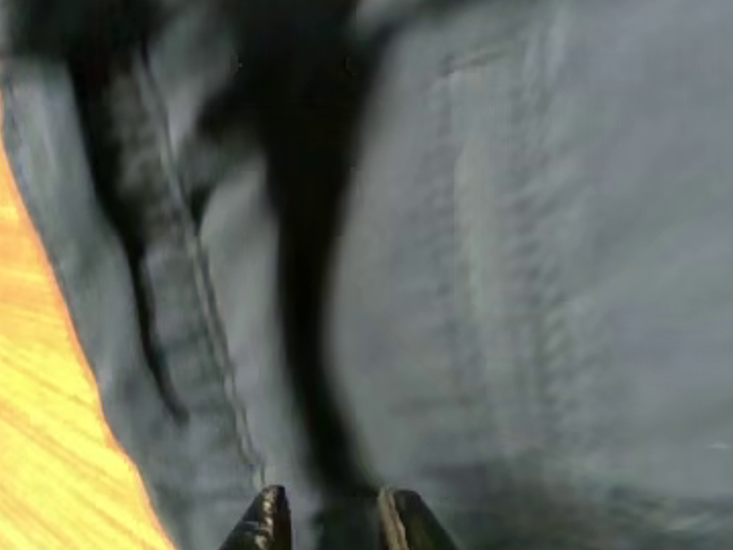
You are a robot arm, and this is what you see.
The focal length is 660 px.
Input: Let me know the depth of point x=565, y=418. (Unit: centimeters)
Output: Maybe 11.8 cm.
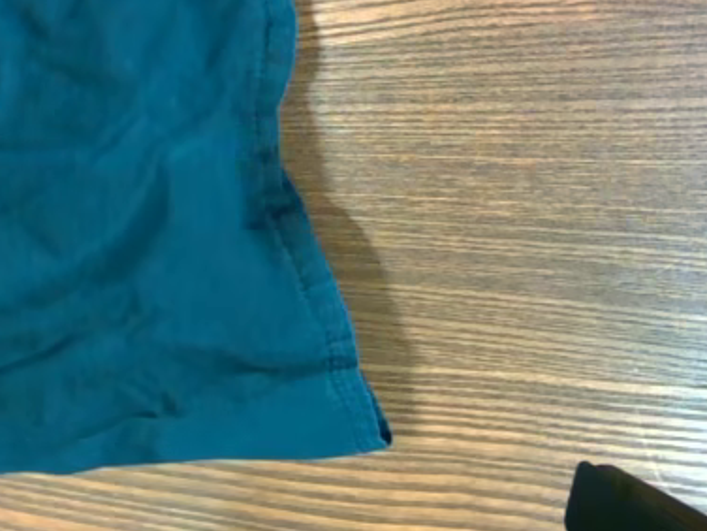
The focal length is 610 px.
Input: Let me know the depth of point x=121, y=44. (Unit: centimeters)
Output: Maybe 21.5 cm.
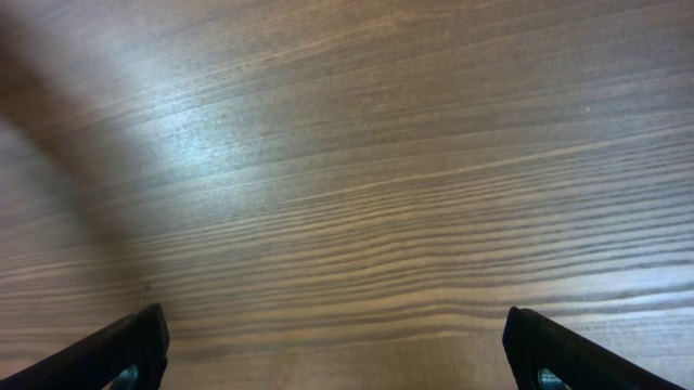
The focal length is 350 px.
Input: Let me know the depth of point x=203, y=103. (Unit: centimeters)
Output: Maybe 32.4 cm.
